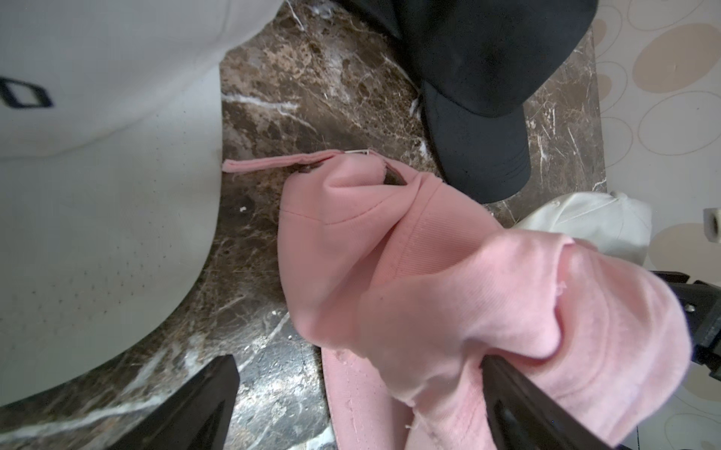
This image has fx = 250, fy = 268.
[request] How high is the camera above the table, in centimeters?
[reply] 15.0 cm
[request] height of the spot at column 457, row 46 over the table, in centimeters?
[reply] 5.2 cm
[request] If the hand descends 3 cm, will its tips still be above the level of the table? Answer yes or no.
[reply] yes
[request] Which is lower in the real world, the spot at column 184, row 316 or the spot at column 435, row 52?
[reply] the spot at column 184, row 316
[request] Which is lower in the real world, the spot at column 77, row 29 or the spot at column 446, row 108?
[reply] the spot at column 446, row 108
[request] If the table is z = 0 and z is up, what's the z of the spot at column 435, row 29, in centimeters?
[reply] 4.7 cm
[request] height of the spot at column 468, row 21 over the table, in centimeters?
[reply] 6.4 cm
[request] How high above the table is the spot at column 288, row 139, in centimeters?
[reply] 0.0 cm
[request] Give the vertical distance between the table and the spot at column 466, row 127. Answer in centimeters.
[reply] 2.1 cm
